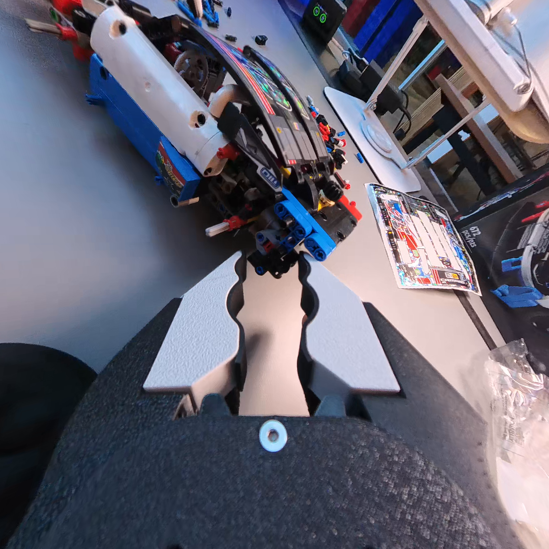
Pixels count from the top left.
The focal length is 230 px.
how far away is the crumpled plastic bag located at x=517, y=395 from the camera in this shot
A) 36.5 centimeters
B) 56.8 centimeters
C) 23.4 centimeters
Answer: C
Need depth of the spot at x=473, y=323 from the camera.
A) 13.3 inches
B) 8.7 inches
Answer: A
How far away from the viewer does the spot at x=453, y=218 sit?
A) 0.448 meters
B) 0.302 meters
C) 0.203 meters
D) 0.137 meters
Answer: A
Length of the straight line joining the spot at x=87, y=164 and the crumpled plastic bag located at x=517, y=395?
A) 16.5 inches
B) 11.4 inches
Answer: A
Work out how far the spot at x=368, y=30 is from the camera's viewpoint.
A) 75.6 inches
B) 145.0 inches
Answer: B
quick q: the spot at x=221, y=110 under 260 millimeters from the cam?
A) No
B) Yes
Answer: B
